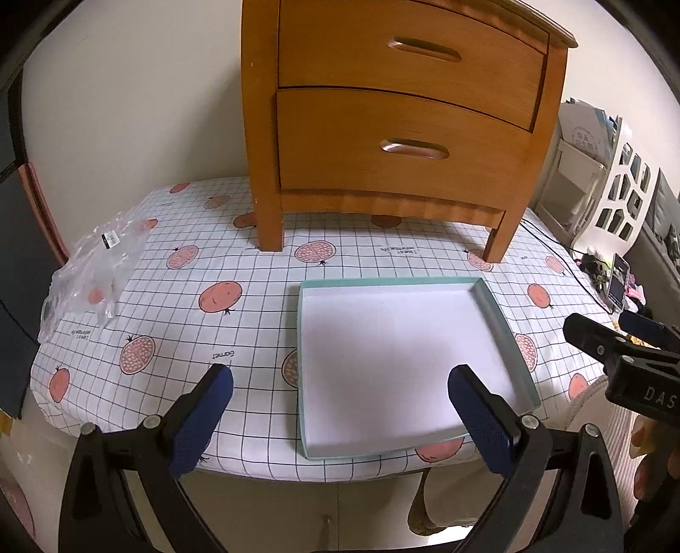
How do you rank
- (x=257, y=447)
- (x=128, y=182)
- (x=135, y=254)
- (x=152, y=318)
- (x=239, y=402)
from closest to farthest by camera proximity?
(x=257, y=447) < (x=239, y=402) < (x=152, y=318) < (x=135, y=254) < (x=128, y=182)

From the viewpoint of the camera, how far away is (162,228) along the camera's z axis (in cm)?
51.1

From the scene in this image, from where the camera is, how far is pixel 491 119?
0.864 feet

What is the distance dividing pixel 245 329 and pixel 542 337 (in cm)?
49.0

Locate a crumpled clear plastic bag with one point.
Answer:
(94, 272)

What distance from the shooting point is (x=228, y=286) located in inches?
15.70

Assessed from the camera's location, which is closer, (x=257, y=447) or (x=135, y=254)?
(x=257, y=447)

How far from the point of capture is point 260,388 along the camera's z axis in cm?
29.1

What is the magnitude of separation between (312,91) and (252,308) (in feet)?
1.019

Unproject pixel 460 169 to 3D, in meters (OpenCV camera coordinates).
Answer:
(0.180, -0.183, 0.326)

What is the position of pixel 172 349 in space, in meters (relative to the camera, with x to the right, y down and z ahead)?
(-0.236, 0.080, 0.311)

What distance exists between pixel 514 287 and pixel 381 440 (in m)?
0.391

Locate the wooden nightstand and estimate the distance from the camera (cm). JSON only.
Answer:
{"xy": [400, 123], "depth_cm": 28.0}

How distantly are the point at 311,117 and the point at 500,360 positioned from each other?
42.5 cm

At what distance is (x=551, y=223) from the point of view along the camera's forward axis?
25.20 inches

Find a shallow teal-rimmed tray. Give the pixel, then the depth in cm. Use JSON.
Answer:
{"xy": [495, 309], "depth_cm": 36.5}

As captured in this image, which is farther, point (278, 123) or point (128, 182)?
point (128, 182)

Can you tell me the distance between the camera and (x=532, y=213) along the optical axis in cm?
70.0

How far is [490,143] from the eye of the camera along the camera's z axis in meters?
0.290

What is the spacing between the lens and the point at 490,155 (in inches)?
11.93
